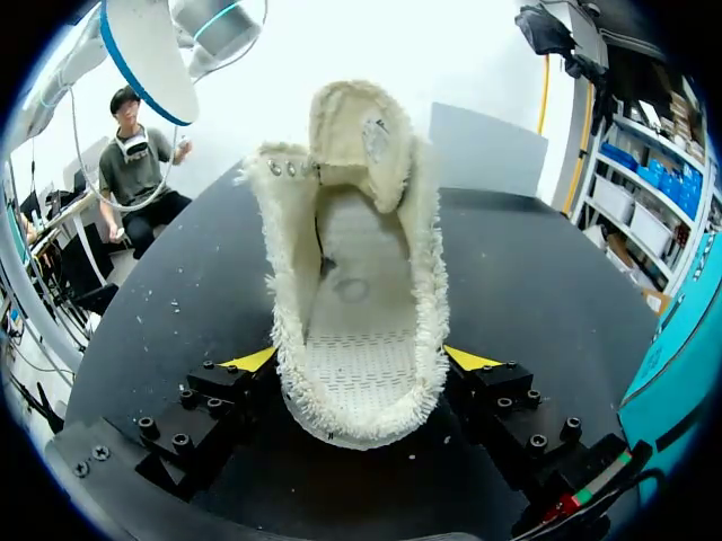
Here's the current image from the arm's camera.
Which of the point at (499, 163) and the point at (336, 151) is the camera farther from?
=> point at (499, 163)
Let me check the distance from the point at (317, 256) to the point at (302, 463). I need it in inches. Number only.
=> 5
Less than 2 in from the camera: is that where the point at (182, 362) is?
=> no
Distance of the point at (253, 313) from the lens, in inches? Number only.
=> 6
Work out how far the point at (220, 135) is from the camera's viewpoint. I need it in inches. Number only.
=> 46
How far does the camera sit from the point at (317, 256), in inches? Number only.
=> 6
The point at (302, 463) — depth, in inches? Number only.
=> 3
